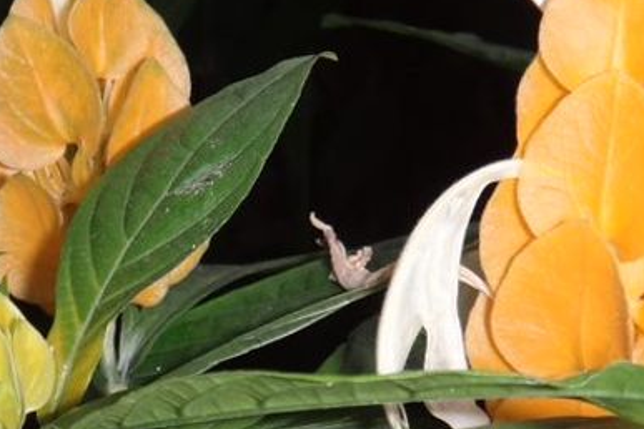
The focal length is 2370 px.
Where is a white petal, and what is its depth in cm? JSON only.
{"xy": [436, 288], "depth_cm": 31.3}
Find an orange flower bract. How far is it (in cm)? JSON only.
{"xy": [67, 110], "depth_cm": 35.3}
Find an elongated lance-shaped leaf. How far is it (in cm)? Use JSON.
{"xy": [371, 389], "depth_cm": 26.9}
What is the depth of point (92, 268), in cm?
32.4
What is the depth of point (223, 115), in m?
0.34
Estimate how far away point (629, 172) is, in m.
0.31
